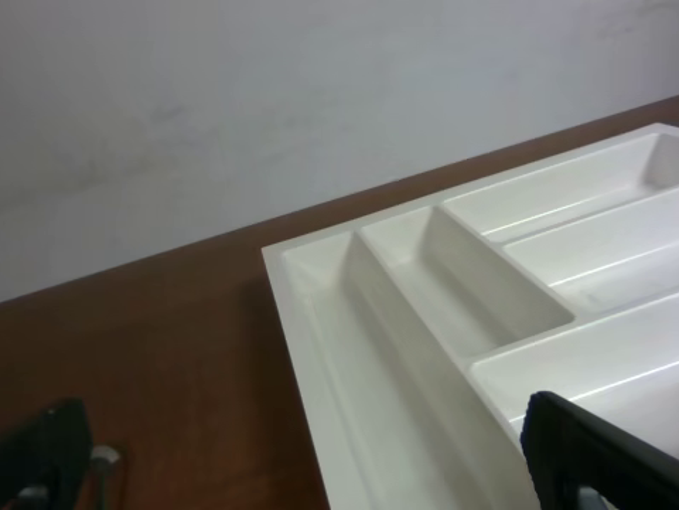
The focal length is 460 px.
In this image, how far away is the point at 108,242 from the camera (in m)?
0.573

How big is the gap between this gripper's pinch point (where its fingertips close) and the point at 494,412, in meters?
0.164

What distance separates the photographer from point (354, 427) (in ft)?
0.999

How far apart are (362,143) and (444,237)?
22.7cm

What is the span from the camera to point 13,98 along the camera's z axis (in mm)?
478

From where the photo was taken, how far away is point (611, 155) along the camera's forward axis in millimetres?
474

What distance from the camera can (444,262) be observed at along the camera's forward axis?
438mm

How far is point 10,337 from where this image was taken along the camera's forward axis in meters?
0.490

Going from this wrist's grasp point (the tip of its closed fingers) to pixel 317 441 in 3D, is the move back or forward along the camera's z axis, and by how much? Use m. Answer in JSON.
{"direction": "forward", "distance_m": 0.139}

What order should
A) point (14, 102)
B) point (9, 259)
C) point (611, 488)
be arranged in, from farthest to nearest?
point (9, 259)
point (14, 102)
point (611, 488)

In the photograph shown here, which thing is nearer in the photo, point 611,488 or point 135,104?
point 611,488

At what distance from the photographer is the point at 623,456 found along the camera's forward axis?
0.228 feet

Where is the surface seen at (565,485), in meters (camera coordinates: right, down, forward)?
(0.041, 0.042, 0.085)

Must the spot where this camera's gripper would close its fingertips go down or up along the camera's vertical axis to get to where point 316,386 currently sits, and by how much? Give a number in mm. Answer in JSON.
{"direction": "down", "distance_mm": 43}

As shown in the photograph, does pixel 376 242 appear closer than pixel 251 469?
No

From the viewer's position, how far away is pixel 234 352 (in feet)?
1.293

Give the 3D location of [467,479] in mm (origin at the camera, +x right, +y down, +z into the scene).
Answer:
(71, 125, 259)

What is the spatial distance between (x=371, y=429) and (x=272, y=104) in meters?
0.406

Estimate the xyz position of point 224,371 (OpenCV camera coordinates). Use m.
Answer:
(-0.096, 0.097, 0.375)

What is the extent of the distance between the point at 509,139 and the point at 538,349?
0.464 metres

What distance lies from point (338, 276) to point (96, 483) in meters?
0.256

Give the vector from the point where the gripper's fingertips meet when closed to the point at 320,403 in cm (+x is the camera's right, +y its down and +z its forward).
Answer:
(-0.4, 4.9, 16.2)

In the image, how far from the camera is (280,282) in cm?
38.1

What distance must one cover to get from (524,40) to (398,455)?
1.823 feet

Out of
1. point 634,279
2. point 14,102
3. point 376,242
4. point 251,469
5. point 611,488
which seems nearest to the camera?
point 611,488

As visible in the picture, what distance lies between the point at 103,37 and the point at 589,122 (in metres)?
0.653
